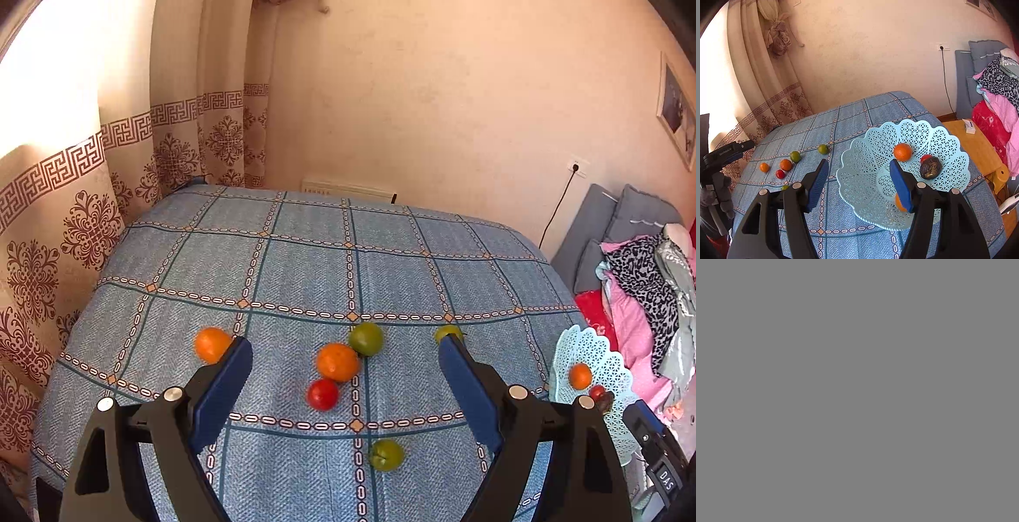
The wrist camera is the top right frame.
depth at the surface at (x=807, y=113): 123 centimeters
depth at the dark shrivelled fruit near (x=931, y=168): 17 centimeters
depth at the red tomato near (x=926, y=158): 20 centimeters
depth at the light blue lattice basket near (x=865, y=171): 23 centimeters
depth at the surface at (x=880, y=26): 80 centimeters
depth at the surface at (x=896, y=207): 16 centimeters
